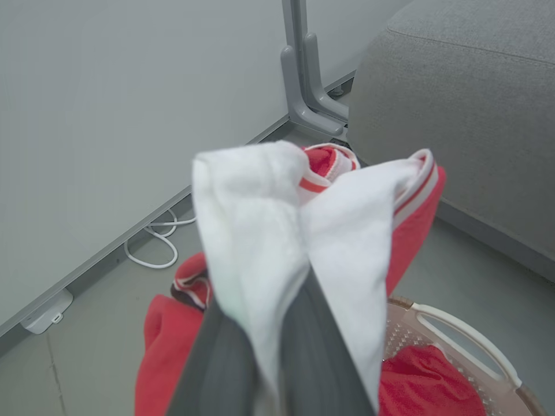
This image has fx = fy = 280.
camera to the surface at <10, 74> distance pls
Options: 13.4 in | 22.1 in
13.4 in
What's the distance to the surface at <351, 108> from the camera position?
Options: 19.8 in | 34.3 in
19.8 in
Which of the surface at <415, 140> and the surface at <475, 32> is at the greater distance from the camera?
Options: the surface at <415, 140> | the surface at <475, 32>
the surface at <415, 140>
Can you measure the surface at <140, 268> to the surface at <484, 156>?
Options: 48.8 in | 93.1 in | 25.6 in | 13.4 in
25.6 in
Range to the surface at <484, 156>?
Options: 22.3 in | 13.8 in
13.8 in
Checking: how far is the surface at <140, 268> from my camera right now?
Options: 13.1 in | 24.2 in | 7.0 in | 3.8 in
24.2 in
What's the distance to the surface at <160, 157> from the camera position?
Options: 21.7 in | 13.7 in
21.7 in
